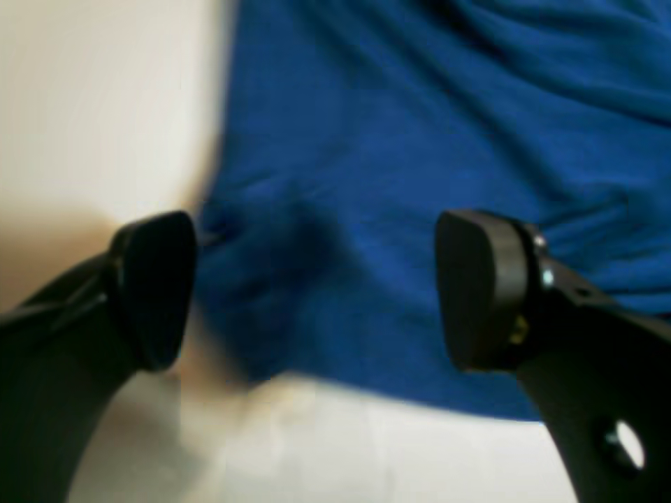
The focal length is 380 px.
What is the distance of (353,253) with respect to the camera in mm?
180

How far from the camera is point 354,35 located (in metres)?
0.190

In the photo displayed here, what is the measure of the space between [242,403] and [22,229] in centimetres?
13.4

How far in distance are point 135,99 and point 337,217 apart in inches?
4.49

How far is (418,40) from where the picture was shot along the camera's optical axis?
0.623 feet

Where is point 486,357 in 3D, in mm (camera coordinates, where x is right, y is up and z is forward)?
(31, -22, 80)

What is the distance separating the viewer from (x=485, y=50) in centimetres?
19.0

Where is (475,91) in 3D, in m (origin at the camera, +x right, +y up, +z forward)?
(0.068, 0.077, 0.186)

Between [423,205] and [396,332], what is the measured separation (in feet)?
0.203

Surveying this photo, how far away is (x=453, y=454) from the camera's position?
170mm

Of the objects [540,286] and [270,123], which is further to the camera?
[270,123]

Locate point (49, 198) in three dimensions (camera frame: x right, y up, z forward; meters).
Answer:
(-0.137, 0.026, 0.177)

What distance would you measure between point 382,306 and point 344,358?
3.0 centimetres

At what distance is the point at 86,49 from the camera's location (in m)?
0.183

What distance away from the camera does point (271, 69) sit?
186mm

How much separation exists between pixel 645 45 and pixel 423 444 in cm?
21.8

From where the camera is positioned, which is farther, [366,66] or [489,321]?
[366,66]

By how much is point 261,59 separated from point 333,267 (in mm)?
109

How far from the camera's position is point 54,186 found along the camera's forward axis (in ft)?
0.582

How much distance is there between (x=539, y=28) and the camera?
7.38 inches

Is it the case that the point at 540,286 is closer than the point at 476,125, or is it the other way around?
the point at 540,286
